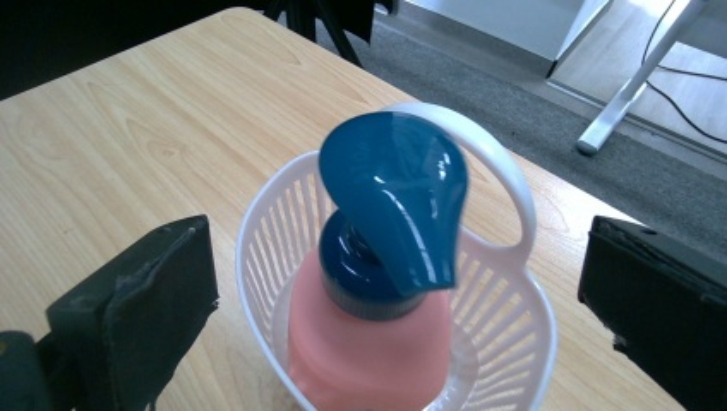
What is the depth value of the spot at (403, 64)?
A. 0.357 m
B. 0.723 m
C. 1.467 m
C
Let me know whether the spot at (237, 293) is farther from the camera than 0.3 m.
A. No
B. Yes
A
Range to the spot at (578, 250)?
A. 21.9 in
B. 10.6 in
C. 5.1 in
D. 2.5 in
B
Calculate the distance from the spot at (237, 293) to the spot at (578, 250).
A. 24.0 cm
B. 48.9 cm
A
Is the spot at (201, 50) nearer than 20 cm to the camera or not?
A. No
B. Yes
A
